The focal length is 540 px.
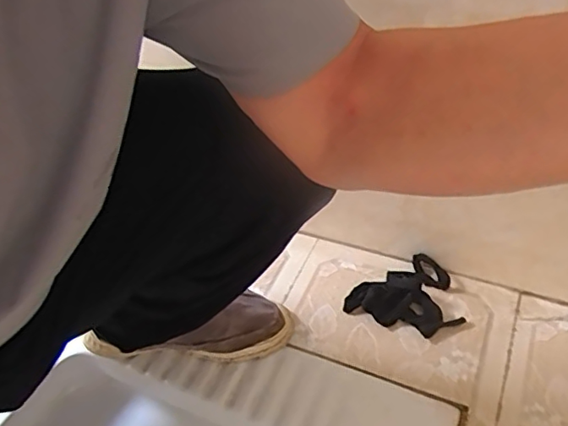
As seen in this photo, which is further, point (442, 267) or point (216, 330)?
point (442, 267)

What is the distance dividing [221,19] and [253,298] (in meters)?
0.498

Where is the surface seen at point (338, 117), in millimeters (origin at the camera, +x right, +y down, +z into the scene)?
(31, -54, 304)

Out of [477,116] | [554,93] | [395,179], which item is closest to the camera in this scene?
[554,93]

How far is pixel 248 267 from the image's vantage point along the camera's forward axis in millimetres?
454

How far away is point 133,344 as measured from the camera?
63.5cm

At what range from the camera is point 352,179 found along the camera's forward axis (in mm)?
321

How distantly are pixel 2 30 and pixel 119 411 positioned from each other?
0.632 m

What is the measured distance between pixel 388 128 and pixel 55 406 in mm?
649

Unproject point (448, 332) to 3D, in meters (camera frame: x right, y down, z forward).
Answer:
(0.215, 0.156, 0.699)

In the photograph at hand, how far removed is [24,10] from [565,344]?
0.694 meters

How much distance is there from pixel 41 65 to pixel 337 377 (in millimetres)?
531

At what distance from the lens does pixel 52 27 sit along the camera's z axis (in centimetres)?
25.9

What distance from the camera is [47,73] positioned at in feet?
0.867

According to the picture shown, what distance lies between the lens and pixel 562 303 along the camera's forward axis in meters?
0.718

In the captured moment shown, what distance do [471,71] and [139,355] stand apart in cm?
60.4

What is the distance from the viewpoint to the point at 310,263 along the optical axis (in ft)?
2.666

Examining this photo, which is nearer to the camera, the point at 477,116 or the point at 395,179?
the point at 477,116

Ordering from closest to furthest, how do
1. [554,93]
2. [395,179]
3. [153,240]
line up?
[554,93] → [395,179] → [153,240]

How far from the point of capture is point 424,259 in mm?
769

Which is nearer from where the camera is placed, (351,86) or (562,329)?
(351,86)

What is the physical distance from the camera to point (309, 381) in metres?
0.672

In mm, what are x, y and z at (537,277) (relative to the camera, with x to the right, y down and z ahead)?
(339, 87, 716)
